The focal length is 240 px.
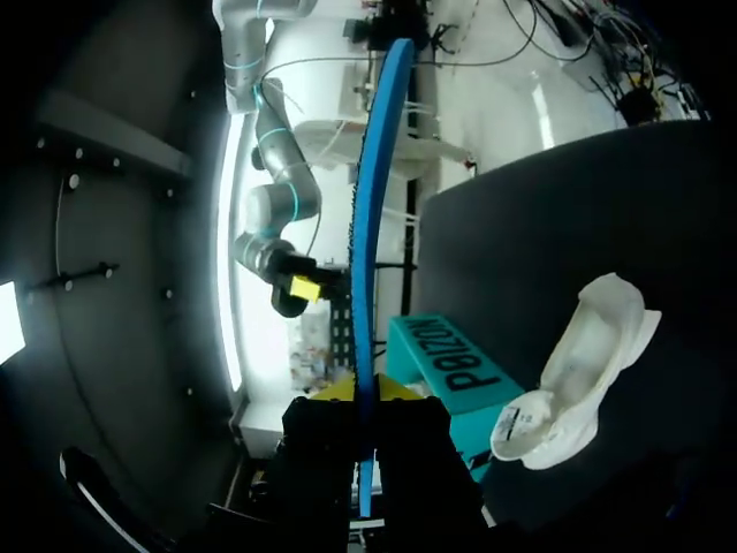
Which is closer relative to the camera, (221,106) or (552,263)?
(552,263)

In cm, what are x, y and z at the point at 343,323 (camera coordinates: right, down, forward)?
(-30.7, 46.6, 281.4)

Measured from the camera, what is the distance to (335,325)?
281.6 cm

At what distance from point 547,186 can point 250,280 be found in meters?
3.318

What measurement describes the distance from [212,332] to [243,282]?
0.848 metres

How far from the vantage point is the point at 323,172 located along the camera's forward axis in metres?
2.801

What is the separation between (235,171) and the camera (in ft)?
8.916

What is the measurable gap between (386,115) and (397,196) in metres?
3.213

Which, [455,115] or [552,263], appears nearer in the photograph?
[552,263]

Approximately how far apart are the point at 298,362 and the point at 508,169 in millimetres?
3473

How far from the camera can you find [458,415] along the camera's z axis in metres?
0.295

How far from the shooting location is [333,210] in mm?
2901

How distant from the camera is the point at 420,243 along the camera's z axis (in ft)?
2.877

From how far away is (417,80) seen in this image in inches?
104.58

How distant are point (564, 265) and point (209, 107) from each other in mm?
3983

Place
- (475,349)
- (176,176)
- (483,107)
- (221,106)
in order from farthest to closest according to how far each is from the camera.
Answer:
1. (221,106)
2. (176,176)
3. (483,107)
4. (475,349)

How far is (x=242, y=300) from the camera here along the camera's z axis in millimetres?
3055

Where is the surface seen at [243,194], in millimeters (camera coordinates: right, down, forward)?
(-1696, -1199, 2794)

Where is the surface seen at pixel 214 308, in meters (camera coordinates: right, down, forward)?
(-1.952, 0.312, 2.605)

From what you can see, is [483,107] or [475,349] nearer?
[475,349]

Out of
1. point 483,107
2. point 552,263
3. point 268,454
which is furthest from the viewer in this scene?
point 268,454

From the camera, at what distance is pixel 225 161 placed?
2321mm

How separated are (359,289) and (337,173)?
308.3 centimetres
